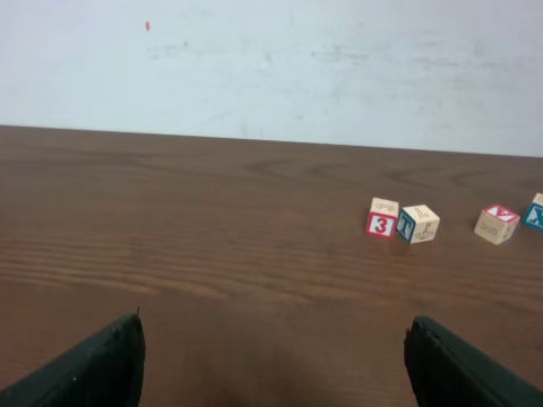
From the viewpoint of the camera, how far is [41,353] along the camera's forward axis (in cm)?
27.0

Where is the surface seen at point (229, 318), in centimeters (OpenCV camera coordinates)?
(-3.5, 9.5, 30.4)

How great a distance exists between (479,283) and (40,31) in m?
0.659

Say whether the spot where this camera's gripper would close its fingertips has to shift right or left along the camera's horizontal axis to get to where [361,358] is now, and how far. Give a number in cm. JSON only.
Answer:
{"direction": "right", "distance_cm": 6.8}

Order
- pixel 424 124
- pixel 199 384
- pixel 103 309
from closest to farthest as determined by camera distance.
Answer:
pixel 199 384 → pixel 103 309 → pixel 424 124

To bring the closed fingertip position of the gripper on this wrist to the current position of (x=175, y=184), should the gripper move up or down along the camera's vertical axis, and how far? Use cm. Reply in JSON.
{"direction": "up", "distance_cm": 5.8}

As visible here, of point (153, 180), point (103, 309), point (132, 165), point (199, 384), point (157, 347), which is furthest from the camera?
point (132, 165)

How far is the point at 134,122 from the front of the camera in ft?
1.979

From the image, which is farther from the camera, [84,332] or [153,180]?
[153,180]

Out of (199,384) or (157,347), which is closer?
(199,384)

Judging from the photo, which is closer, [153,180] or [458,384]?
[458,384]

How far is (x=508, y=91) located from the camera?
54.7 centimetres

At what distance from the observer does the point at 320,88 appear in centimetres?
55.8

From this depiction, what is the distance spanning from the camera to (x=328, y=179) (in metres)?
0.511

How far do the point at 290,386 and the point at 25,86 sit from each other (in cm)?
60.6

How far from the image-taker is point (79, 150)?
55.7cm

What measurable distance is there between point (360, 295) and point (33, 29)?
58.4 cm

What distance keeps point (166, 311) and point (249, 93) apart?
1.220 ft

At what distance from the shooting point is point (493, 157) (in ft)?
1.950

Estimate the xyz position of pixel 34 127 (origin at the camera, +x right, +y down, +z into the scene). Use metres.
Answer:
(-0.400, -0.129, 0.621)

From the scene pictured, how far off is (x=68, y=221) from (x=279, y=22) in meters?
0.377

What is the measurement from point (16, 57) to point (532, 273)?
74.1 centimetres

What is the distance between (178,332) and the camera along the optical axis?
0.949ft

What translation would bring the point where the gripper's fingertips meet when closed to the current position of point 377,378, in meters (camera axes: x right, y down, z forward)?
(0.076, 0.092, 0.167)

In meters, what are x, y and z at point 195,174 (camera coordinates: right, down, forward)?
(-0.105, -0.040, 0.506)

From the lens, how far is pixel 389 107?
569 millimetres

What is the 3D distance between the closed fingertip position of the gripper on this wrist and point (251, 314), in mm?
221
